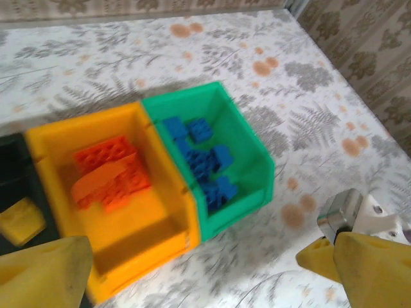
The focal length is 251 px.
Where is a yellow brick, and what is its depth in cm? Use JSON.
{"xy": [19, 220], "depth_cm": 25.1}
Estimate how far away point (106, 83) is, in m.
0.390
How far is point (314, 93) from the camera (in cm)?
53.3
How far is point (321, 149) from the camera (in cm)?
46.3
